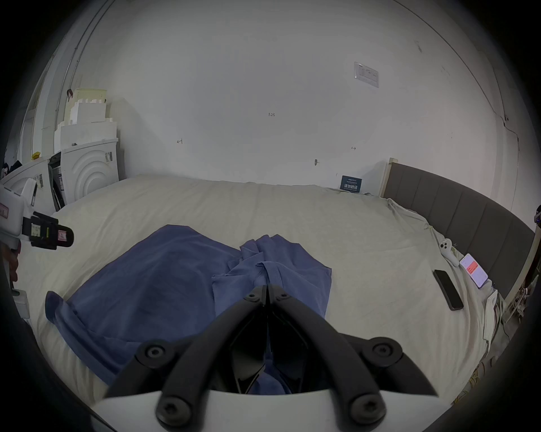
1. distance from camera to the point at (306, 93)?
I'd say 84.2 cm.
2. How much distance separates the camera from the point at (295, 97)?
Depth: 85.4 cm.
3. Give me the range from the camera to the point at (175, 182).
Depth: 85.6 cm.
4. I'm trying to tell which is farther from the camera, the point at (140, 253) or the point at (301, 173).
The point at (301, 173), I'd say.
5. Need depth of the point at (271, 97) from the camera.
Roughly 85.5 cm.
6. Tell me the distance between the camera and the point at (313, 223).
Close to 52.9 cm.
7. Judging from the image, how far is the point at (313, 223) from the point at (301, 173)?
The distance is about 63.3 cm.
